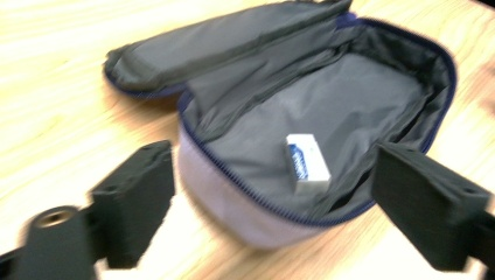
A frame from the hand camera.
<question>Judging by the image, which way, down or up, should the blue label go to reach the pouch?</question>
<answer>Up.</answer>
<question>Toward the blue label at (295, 153), how far does the white eraser at (309, 169) need to go in each camera direction: left/right, up/down, forward/back? Measure in cm.</question>
<answer>Left: 0.6 cm / up: 0.9 cm / forward: 1.2 cm.</answer>
<question>The white eraser is the goal; which way does the pouch move relative to the camera: farther or closer?</question>
<answer>Closer.</answer>
<question>I'm curious, is the white eraser narrower than 4.5 cm?</question>
<answer>Yes.</answer>
